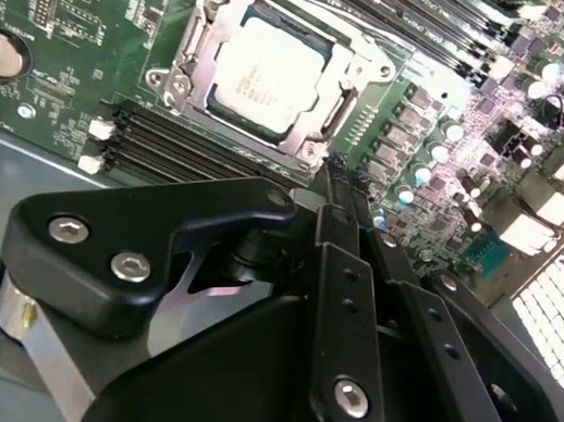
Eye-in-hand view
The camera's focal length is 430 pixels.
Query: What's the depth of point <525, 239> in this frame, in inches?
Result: 8 inches
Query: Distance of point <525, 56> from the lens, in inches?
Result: 8 inches
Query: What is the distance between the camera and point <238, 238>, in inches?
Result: 4 inches
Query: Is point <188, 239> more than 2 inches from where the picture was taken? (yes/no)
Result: yes
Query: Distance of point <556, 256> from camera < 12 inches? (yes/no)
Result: yes
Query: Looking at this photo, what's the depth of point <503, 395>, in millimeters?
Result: 91 millimeters
